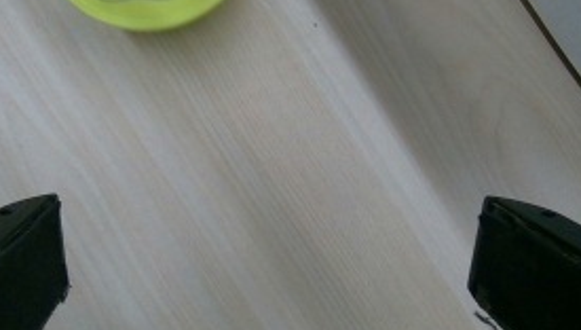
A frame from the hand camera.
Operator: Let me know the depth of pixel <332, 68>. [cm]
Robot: 21.7 centimeters
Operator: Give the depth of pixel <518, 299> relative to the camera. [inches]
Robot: 3.4 inches
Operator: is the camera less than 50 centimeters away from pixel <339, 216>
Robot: Yes
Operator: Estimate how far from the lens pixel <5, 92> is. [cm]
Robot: 19.8 centimeters
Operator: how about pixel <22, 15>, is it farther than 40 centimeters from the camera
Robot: No
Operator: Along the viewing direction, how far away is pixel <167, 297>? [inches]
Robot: 8.0 inches
